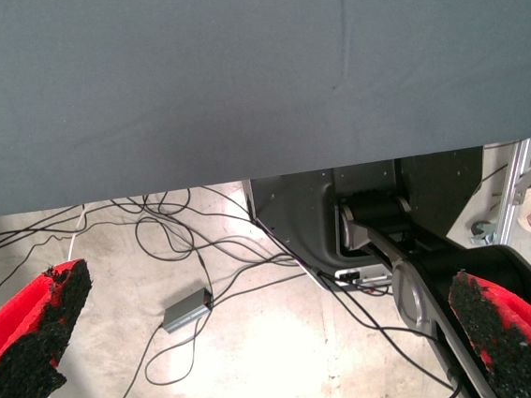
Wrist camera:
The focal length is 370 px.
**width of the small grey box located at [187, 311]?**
Approximately 0.09 metres

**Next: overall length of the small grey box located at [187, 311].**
Approximately 0.22 metres

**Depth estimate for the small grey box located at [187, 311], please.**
Approximately 1.37 metres

